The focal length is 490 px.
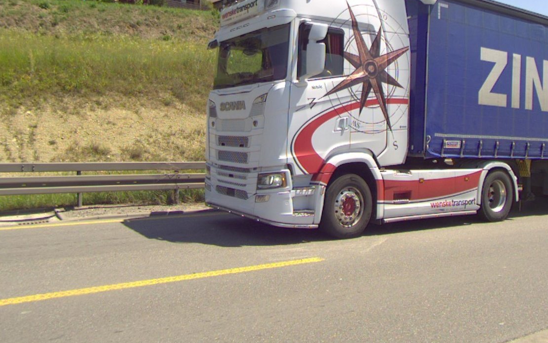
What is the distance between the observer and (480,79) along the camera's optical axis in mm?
9081

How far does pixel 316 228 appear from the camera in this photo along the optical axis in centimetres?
791

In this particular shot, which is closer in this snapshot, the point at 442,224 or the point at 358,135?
the point at 358,135

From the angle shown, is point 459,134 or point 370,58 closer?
point 370,58

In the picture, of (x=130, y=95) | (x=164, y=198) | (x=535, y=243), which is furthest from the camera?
(x=130, y=95)

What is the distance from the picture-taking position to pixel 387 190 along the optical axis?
8.01 metres

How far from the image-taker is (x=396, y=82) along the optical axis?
796 centimetres

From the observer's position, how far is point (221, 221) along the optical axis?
8.32m

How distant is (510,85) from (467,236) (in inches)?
142

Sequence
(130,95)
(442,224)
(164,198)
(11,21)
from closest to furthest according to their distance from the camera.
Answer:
1. (442,224)
2. (164,198)
3. (130,95)
4. (11,21)

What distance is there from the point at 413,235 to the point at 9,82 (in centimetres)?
1247

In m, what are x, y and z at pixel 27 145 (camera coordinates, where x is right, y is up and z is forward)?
(-6.48, 0.64, 12.47)

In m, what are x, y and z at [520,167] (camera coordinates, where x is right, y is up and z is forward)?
(5.02, 0.09, 10.24)

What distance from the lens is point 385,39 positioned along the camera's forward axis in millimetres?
7775

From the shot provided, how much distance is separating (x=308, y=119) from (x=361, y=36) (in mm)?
1651

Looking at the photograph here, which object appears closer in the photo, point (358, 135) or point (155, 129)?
point (358, 135)

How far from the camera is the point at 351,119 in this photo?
7.42 m

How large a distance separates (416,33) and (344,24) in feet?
5.00

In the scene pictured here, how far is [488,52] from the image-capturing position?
9.18 metres

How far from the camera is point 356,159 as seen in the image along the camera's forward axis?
24.9 ft

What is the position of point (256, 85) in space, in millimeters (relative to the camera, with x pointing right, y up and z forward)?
(-294, 1393, 8205)

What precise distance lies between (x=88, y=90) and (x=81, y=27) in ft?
60.7

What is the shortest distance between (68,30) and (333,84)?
88.1ft
